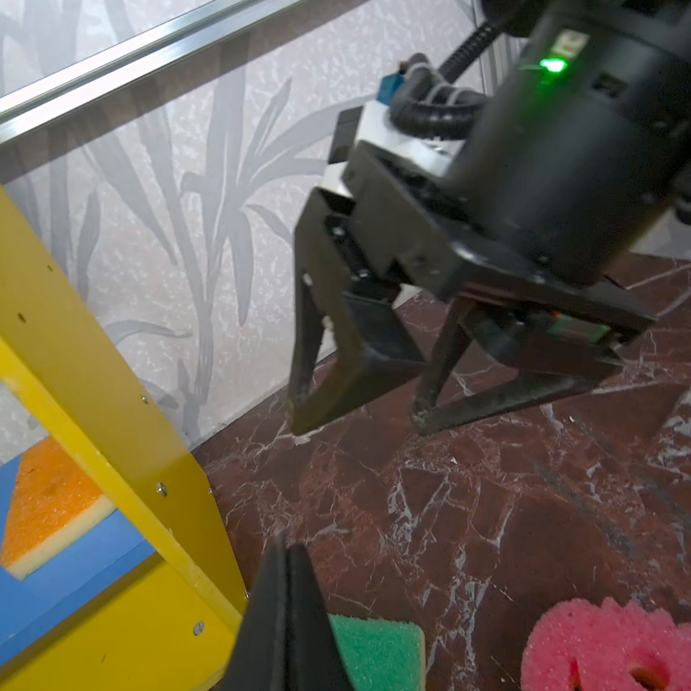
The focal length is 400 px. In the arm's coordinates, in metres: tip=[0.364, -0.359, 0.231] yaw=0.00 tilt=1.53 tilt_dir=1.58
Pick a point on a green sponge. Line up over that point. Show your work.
Green sponge: at (385, 660)
Spot straight below the gripper: below the picture
Gap right in the picture ≈ -0.012 m
Gap up in the picture ≈ 0.067 m
Picture right, in the arm's axes = (cos(yaw), sin(yaw)) = (cos(0.00), sin(0.00)) = (1.000, 0.000)
Picture up, in the arm's axes = (-sin(yaw), cos(yaw)) = (0.000, 1.000)
Move = gap right × picture right + gap up × picture up = -0.012 × (1.000, 0.000) + 0.067 × (0.000, 1.000) = (-0.012, 0.067) m
Goal = tip + move = (0.364, -0.359) + (-0.012, 0.067) = (0.352, -0.292) m
Length of the move = √((-0.012)² + 0.067²) = 0.068 m
Lined up already (within 0.02 m)? 0.068 ≥ 0.02, so no
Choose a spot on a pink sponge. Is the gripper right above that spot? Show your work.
Pink sponge: at (629, 657)
Spot straight below the gripper: below the picture
Gap right in the picture ≈ 0.109 m
Gap up in the picture ≈ 0.039 m
Picture right, in the arm's axes = (cos(yaw), sin(yaw)) = (cos(0.00), sin(0.00)) = (1.000, 0.000)
Picture up, in the arm's axes = (-sin(yaw), cos(yaw)) = (0.000, 1.000)
Move = gap right × picture right + gap up × picture up = 0.109 × (1.000, 0.000) + 0.039 × (0.000, 1.000) = (0.109, 0.039) m
Goal = tip + move = (0.364, -0.359) + (0.109, 0.039) = (0.473, -0.320) m
Length of the move = √(0.109² + 0.039²) = 0.116 m
Lined up (within 0.02 m)? 0.116 ≥ 0.02, so no
